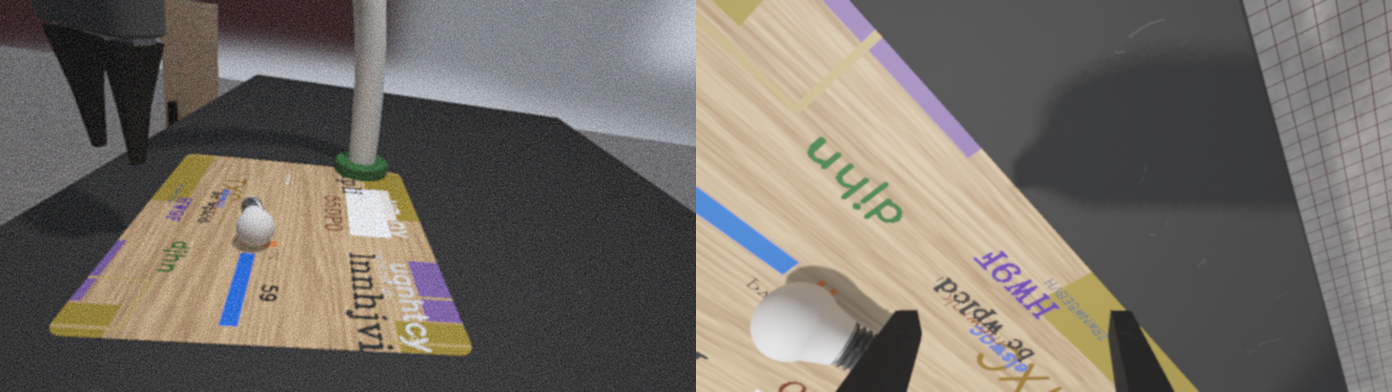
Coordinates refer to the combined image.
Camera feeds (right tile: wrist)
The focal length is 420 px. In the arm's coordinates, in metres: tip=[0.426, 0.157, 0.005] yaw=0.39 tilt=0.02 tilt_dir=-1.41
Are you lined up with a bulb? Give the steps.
Bulb: pixel (807, 327)
Going straight down, the gripper lands at: (1026, 188)
Gap right in the image: about -0.114 m
Gap up in the image: about -0.064 m
Image right, in the arm's axes = (cos(yaw), sin(yaw)) = (cos(0.39), sin(0.39)) = (0.925, 0.380)
Image up, in the arm's axes = (-sin(yaw), cos(yaw)) = (-0.380, 0.925)
Move = gap right * image right + gap up * image up = -0.114 * (0.925, 0.380) + (-0.064) * (-0.380, 0.925) = (-0.081, -0.103) m
Target = tip + move = (0.426, 0.157) + (-0.081, -0.103) = (0.345, 0.054) m
Distance to move = sqrt((-0.081)^2 + (-0.103)^2) = 0.131 m
Lined up (within 0.02 m)? 0.131 >= 0.02, so no
